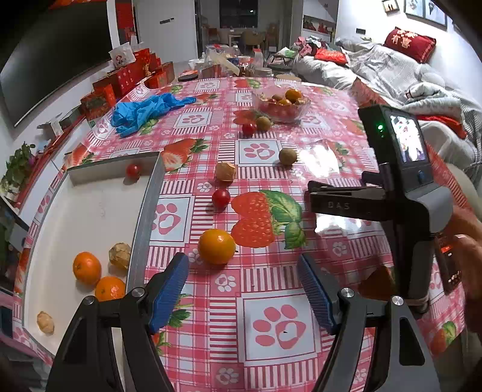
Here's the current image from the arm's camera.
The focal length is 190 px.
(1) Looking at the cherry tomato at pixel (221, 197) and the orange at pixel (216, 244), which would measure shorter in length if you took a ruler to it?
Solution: The cherry tomato
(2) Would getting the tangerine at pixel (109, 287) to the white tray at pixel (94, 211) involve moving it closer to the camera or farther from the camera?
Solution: Farther
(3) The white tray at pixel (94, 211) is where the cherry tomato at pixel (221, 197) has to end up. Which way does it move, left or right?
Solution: Left
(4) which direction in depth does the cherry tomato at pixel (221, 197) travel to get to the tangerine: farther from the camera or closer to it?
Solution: Closer
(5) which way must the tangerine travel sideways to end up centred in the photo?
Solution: Right
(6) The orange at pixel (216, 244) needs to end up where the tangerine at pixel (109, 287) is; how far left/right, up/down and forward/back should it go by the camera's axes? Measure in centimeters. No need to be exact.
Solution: Left 10 centimeters / down 4 centimeters / back 3 centimeters
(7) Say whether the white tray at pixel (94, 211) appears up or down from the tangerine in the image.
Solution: Up
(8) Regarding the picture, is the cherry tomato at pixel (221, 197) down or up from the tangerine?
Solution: Up
